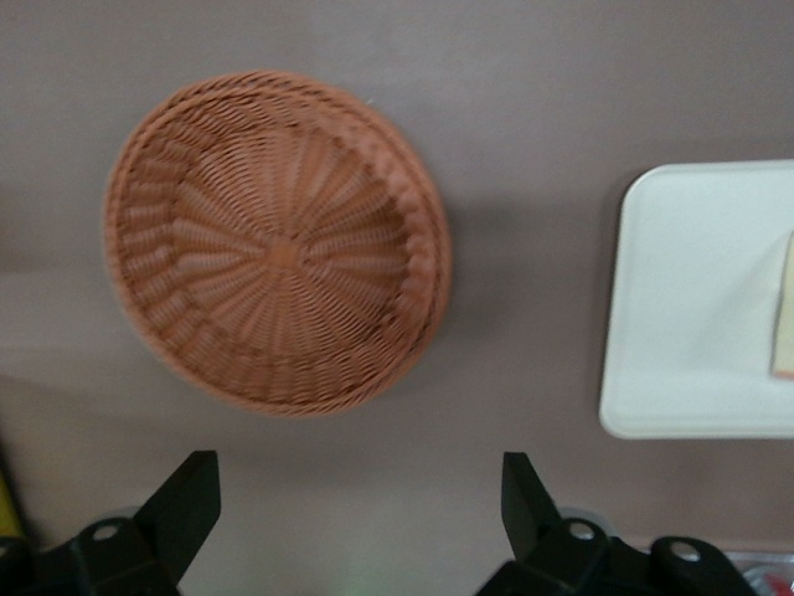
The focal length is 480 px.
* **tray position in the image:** x=695, y=298
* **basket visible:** yes
